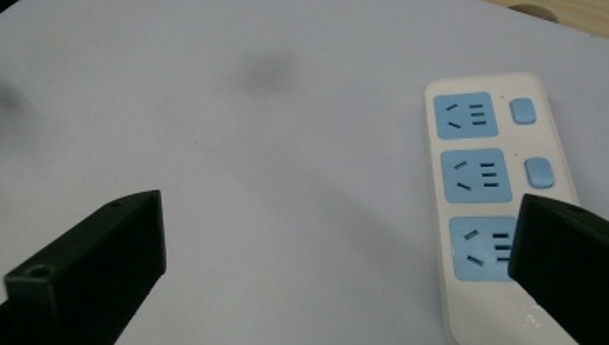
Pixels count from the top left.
What depth would a depth sensor at the camera report for the power strip at x=490, y=194? Roughly is fine.

Around 196 millimetres.

Please report the distance between the lens and pixel x=318, y=344. Roughly is fine.

About 207 millimetres from the camera.

I want to know how far pixel x=318, y=344 is from the power strip at x=490, y=194. Roughly is fine.

Somewhere around 127 millimetres.

